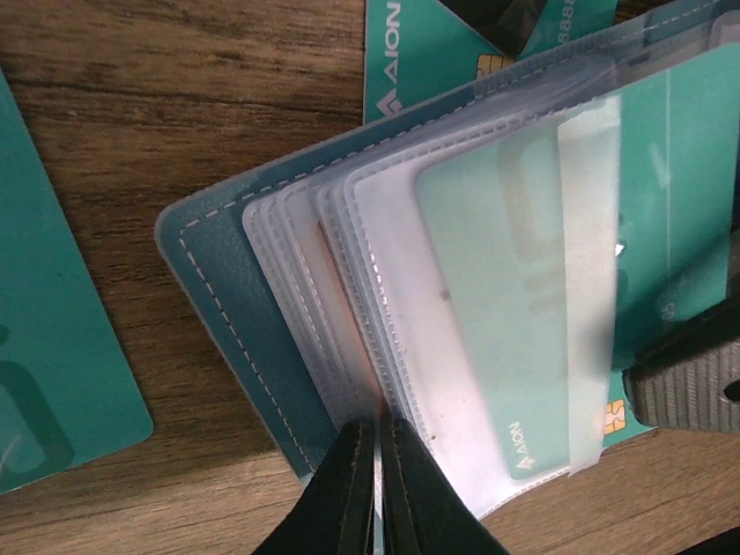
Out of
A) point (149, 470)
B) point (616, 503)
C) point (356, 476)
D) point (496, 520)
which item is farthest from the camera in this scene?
point (616, 503)

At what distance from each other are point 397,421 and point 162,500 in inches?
2.00

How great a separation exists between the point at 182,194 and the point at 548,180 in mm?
63

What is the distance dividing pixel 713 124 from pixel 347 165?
6.5 centimetres

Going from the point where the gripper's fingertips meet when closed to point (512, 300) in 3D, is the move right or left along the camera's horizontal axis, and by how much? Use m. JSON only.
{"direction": "right", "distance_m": 0.027}

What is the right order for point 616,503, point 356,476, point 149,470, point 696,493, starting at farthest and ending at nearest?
point 696,493
point 616,503
point 149,470
point 356,476

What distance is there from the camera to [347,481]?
65mm

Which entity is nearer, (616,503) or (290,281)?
(290,281)

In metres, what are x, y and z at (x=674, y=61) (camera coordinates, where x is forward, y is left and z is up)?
(0.077, -0.052, 0.038)

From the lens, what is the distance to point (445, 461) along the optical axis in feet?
0.342

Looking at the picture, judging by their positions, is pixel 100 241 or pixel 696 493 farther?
pixel 696 493

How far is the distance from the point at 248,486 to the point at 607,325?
0.086 meters

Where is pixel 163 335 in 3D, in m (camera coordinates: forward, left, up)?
(0.079, 0.037, -0.010)

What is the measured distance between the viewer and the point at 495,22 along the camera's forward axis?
0.266ft

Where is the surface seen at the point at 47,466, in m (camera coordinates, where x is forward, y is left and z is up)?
(0.078, 0.057, -0.032)

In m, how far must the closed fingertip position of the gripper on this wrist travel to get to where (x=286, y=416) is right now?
0.020

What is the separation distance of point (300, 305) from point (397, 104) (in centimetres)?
4.0

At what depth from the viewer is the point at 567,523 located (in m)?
0.160

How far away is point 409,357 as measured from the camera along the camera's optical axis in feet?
0.297

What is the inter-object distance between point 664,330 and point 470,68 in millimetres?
71

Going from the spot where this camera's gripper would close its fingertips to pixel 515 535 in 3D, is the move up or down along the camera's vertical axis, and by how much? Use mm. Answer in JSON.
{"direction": "down", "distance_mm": 50}

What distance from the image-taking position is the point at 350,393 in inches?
3.61

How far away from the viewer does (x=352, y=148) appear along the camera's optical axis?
77 mm

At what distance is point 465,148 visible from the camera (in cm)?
7.6

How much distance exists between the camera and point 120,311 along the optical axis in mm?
75

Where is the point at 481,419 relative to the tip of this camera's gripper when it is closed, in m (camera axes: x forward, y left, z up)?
(0.007, -0.024, 0.004)
